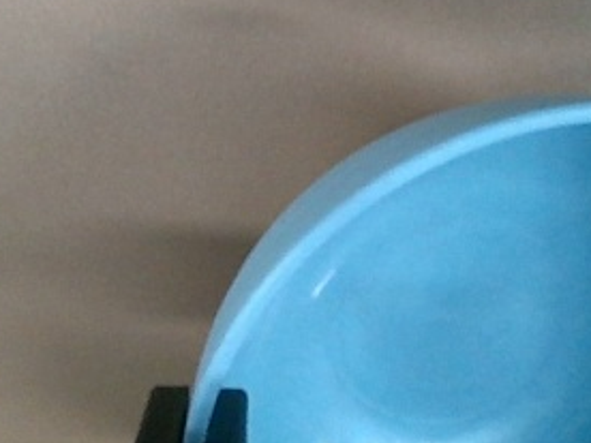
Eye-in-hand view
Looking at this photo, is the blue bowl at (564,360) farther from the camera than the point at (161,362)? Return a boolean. false
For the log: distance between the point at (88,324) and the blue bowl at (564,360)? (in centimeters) about 13.2cm
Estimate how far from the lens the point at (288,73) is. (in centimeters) about 21.8cm
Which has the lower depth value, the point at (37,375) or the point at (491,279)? the point at (491,279)
